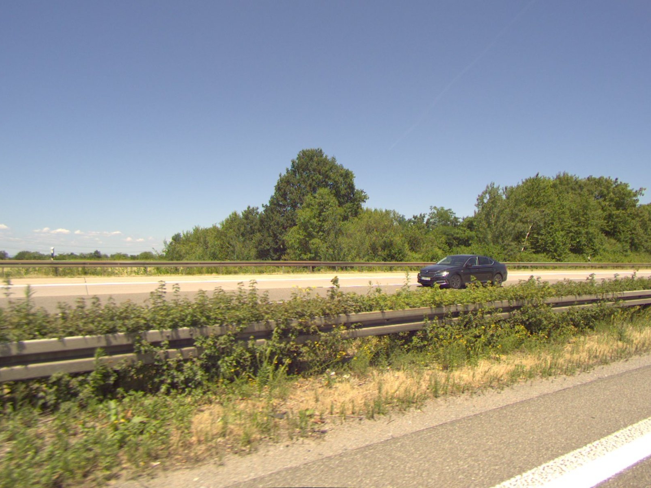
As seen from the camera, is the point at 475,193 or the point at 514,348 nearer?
the point at 514,348

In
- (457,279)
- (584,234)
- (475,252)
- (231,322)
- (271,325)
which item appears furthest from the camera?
(584,234)

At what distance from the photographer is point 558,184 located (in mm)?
62048

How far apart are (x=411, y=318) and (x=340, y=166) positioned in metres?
59.9

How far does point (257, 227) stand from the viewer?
62171 millimetres

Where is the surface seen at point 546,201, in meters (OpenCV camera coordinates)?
(30.32, -5.66, 56.30)

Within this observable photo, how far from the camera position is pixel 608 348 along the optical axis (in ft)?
20.5

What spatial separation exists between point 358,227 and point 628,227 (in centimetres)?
4162

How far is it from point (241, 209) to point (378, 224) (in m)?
38.4

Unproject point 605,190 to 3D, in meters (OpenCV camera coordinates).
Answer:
(42.09, -7.73, 61.92)

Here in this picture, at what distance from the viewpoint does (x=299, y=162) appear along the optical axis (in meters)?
60.6

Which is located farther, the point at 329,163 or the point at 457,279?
the point at 329,163

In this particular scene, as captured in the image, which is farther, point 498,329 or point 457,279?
point 457,279

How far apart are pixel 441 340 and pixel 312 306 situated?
201 cm

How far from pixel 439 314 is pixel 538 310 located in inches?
79.5

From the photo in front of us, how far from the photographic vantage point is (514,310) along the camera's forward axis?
258 inches

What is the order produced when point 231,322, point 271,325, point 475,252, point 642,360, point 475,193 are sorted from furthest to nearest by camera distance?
point 475,193 → point 475,252 → point 642,360 → point 271,325 → point 231,322

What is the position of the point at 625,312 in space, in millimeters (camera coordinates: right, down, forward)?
(6706, 1469, 9211)

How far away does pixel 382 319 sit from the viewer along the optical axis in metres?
5.15

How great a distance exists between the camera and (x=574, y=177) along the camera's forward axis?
60.8 m

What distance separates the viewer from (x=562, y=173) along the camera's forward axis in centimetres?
6341

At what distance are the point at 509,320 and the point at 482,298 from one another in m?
0.82

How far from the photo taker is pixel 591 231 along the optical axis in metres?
54.2
